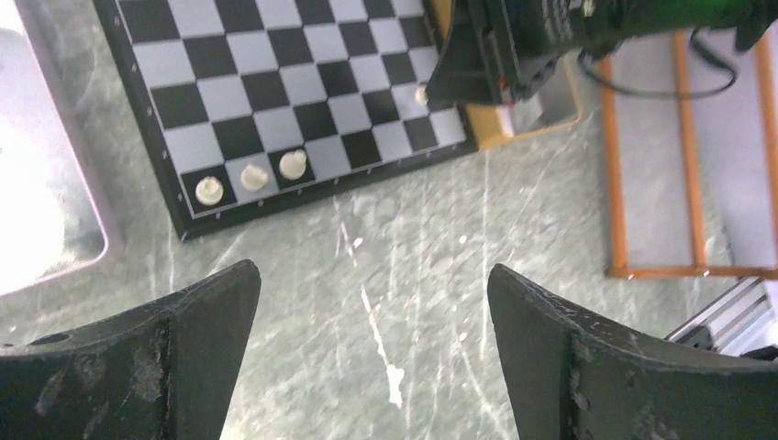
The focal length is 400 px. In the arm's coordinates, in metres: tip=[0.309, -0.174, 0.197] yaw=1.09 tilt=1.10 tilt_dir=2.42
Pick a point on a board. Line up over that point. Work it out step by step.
Board: at (263, 78)
Where the gripper would land: (279, 276)
Error right in the image ≈ -0.024 m
Error up in the image ≈ 0.154 m
Image right, in the arm's axes = (cos(yaw), sin(yaw)) = (cos(1.09), sin(1.09)) = (0.462, 0.887)
Image up, in the arm's axes = (-sin(yaw), cos(yaw)) = (-0.887, 0.462)
Move = error right × image right + error up × image up = -0.024 × (0.462, 0.887) + 0.154 × (-0.887, 0.462) = (-0.148, 0.050) m
New position = tip + move = (0.309, -0.174) + (-0.148, 0.050) = (0.161, -0.124) m
Distance to move = √((-0.148)² + 0.050²) = 0.156 m
Already lined up (within 0.02 m)? 0.156 ≥ 0.02, so no
